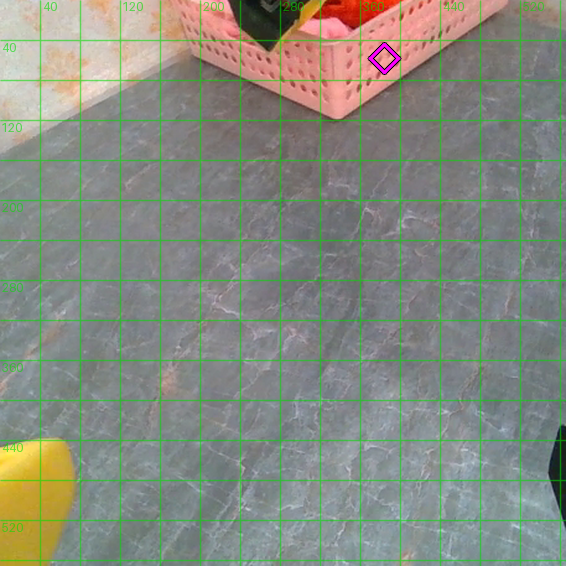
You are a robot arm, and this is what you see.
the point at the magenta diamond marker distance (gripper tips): 443 millimeters
